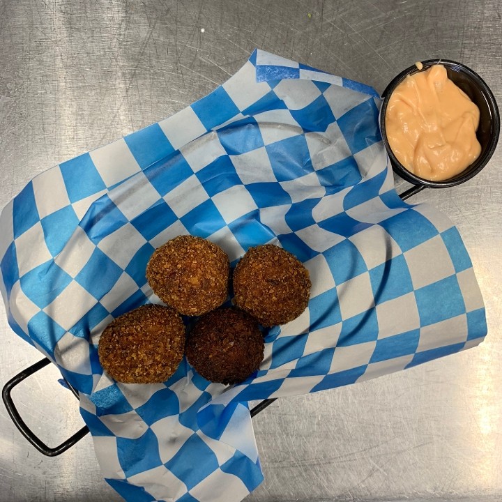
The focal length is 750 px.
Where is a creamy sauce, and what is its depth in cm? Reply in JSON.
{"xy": [432, 125], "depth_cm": 39.8}
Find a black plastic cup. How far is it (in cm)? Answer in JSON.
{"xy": [482, 133], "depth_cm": 40.7}
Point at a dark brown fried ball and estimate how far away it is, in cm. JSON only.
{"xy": [143, 345], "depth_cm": 38.9}
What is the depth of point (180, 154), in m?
0.40
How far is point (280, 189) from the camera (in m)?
0.42
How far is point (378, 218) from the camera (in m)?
0.42
